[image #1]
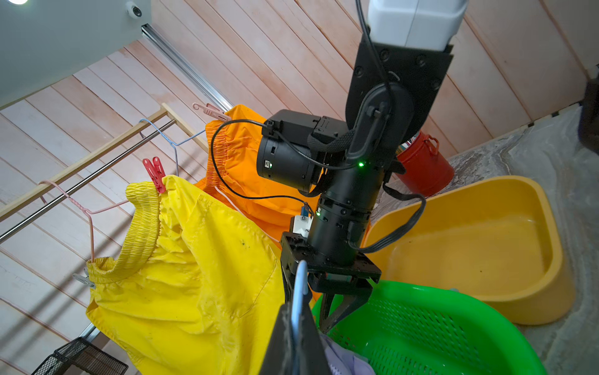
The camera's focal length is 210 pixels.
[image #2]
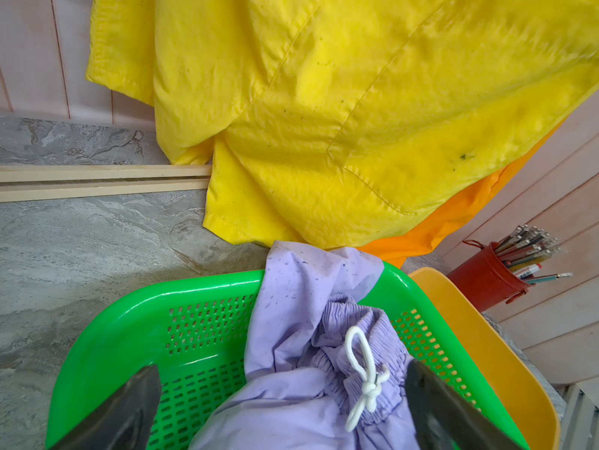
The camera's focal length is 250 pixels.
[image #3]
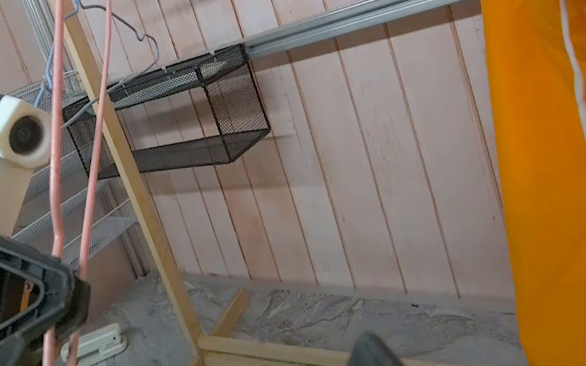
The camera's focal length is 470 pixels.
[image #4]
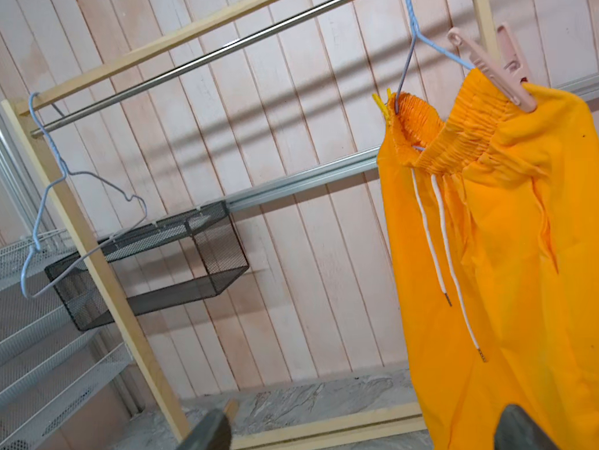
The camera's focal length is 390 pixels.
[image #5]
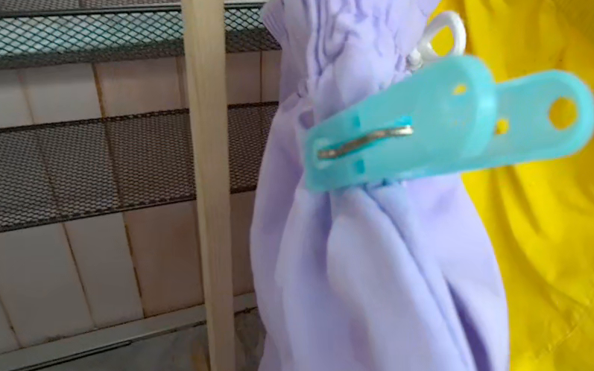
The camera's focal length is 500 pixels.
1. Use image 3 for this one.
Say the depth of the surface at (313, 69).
Approximately 68.1 centimetres.
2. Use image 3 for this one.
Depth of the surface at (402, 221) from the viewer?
Approximately 72.8 centimetres.
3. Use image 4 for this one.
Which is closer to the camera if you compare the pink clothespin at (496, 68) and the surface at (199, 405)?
The pink clothespin at (496, 68).
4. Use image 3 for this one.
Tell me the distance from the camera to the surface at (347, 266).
Approximately 80.4 centimetres.
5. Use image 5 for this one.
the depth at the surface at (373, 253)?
Approximately 12.4 centimetres.
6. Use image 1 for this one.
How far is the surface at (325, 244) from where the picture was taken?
Approximately 20.0 centimetres.
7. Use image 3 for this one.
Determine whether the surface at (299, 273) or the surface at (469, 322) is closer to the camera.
The surface at (469, 322).
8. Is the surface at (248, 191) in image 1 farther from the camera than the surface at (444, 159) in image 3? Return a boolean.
False
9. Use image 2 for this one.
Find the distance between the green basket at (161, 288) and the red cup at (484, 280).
Approximately 56.0 centimetres.
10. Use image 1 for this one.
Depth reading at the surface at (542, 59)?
Approximately 36.5 centimetres.
